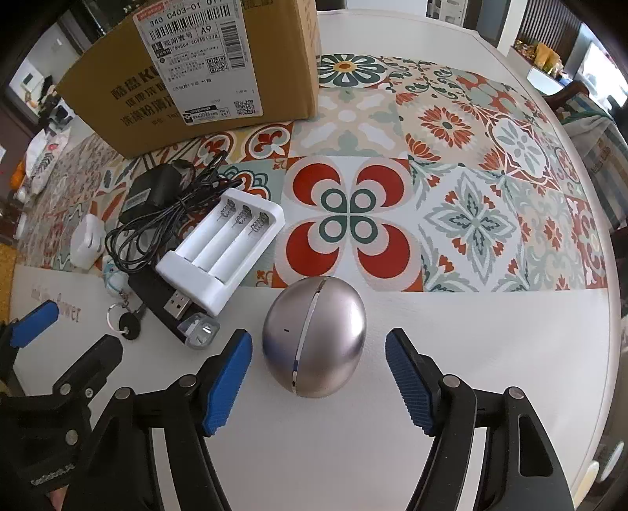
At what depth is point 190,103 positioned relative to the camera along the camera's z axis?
0.14m

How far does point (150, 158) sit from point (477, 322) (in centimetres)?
33.1

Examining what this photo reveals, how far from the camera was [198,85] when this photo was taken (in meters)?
0.13

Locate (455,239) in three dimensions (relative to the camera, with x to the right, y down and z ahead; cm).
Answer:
(9.1, -2.0, 14.1)

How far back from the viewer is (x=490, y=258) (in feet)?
0.44

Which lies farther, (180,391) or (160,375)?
(160,375)

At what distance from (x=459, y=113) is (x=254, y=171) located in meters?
0.20

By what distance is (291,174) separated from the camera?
6.51 inches

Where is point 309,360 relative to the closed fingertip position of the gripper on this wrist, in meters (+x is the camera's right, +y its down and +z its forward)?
(-0.005, 0.005, -0.024)

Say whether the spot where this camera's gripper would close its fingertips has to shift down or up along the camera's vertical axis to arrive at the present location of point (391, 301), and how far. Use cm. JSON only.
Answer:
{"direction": "up", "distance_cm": 1.9}

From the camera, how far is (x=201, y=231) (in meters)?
0.14

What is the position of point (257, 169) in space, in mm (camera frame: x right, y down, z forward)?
(-46, -77, 170)

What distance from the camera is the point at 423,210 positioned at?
0.486 feet

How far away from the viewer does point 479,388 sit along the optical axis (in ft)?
0.38

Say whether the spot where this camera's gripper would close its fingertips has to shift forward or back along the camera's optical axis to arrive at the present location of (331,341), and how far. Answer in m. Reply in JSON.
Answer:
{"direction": "back", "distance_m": 0.022}

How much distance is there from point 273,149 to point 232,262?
0.10 metres

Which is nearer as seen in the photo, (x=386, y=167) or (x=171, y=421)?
(x=171, y=421)

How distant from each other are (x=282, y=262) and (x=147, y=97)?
186 mm

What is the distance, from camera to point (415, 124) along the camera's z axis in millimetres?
168

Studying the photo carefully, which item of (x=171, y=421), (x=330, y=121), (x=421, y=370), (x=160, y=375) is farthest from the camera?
(x=330, y=121)

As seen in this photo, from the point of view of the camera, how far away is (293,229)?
0.504 ft

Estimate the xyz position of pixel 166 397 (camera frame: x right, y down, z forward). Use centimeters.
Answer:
(-5.0, 4.2, 6.1)

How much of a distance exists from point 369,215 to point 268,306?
0.09 m

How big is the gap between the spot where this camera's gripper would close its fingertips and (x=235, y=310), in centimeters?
5.6

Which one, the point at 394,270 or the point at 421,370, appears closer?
the point at 421,370

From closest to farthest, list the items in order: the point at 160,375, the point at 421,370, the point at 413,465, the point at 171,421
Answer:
the point at 171,421
the point at 421,370
the point at 413,465
the point at 160,375

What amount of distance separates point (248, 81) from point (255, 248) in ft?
0.41
